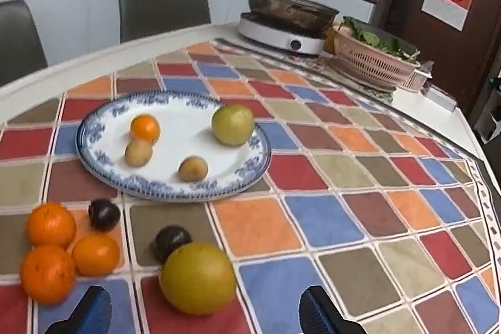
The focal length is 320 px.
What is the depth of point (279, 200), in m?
0.31
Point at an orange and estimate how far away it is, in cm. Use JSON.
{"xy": [46, 271], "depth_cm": 18.1}
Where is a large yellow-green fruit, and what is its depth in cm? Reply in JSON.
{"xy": [196, 275], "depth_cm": 18.7}
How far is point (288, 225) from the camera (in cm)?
28.9
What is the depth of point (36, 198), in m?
0.27
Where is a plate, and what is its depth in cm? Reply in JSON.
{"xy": [184, 114], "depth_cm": 40.1}
